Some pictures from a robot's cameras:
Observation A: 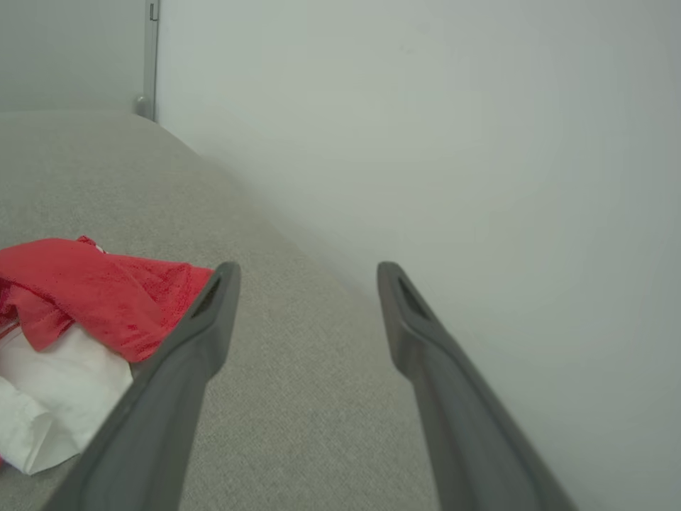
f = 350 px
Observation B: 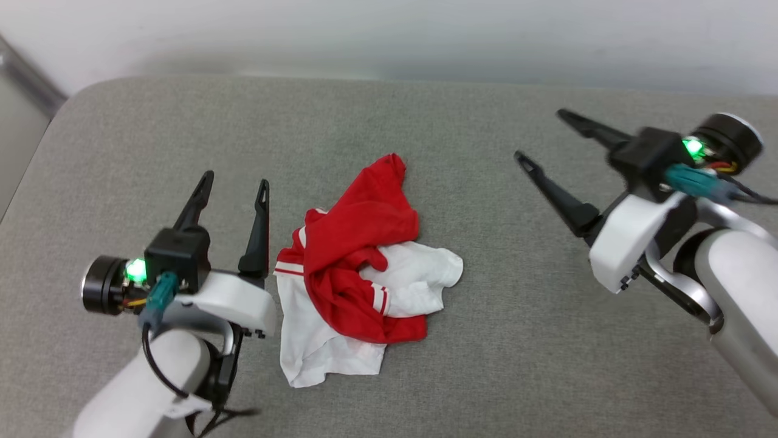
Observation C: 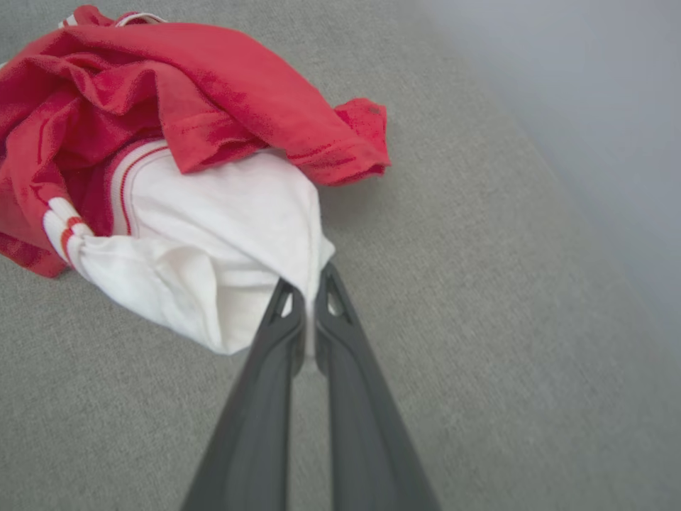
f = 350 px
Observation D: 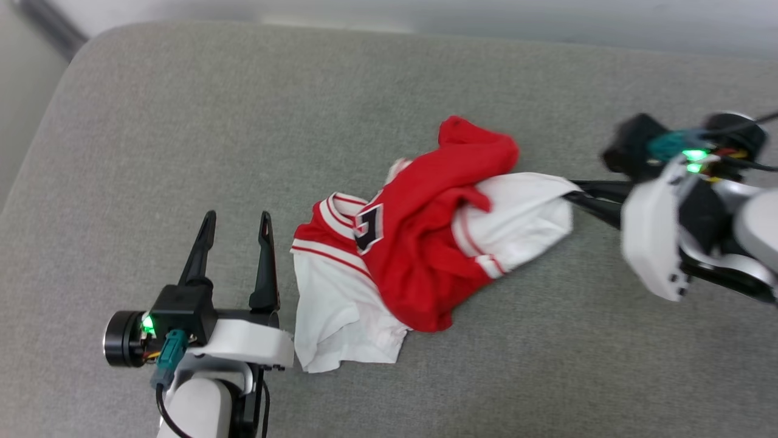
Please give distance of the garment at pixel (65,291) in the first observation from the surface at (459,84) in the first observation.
That's roughly 483 millimetres.
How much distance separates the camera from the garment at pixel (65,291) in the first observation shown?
About 219 millimetres.
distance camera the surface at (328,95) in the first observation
Approximately 575 millimetres.
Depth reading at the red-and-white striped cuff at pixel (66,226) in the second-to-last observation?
Approximately 110 millimetres.
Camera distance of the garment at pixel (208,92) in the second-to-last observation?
It's 133 millimetres away.
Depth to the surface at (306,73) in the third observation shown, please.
Maybe 258 millimetres.
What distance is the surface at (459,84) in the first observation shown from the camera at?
456 millimetres.
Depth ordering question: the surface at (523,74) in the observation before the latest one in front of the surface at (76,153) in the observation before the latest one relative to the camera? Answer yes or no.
no
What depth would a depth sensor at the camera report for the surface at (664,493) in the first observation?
444 millimetres from the camera.
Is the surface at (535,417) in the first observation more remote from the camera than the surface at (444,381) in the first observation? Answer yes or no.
yes
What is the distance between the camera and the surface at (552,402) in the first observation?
Depth: 499 millimetres.
